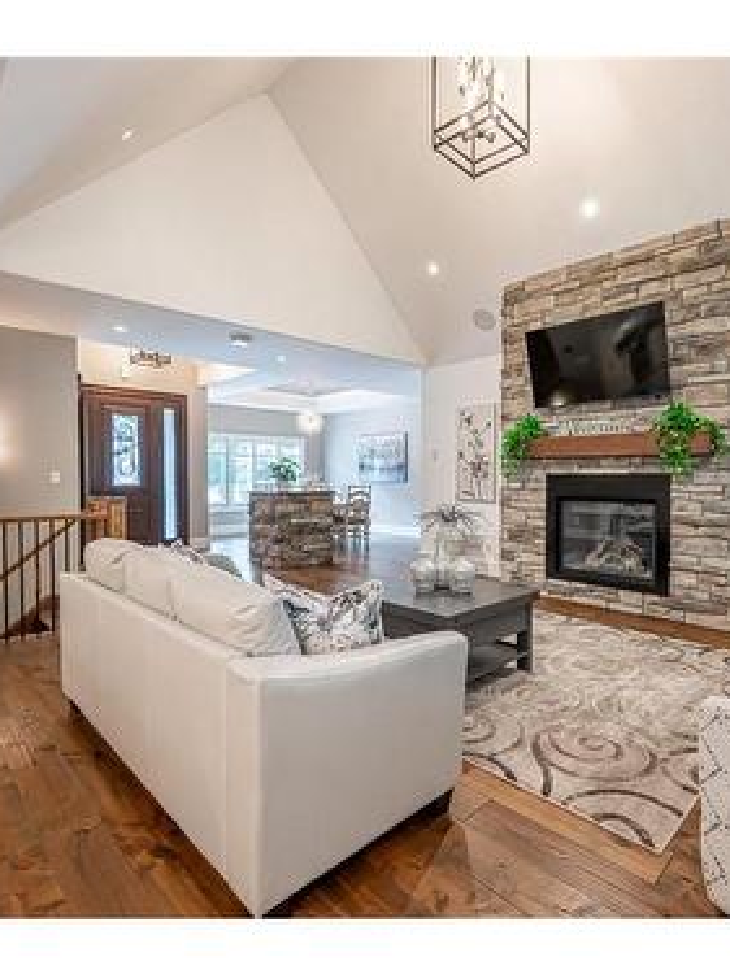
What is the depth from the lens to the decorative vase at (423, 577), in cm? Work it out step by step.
Edge pixels: (423, 556), (423, 594)
Physical size across the line of sight ≈ 21.8 cm
Size in pixels = 594 - 556 = 38 px
Focal length ≈ 530 px
Depth = focal length × physical size / size in pixels = 530 × 21.8 / 38 = 304.1 cm
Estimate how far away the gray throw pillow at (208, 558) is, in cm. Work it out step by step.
Edge pixels: (166, 543), (240, 570)
Physical size across the line of sight ≈ 42.1 cm
Size in pixels = √((240 - 166)² + (570 - 543)²) = 79 px
Depth = focal length × physical size / size in pixels = 530 × 42.1 / 79 = 282.4 cm
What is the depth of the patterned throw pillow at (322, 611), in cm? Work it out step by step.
Edge pixels: (262, 583), (382, 590)
Physical size across the line of sight ≈ 38.6 cm
Size in pixels = √((382 - 262)² + (590 - 583)²) = 120 px
Depth = focal length × physical size / size in pixels = 530 × 38.6 / 120 = 170.5 cm
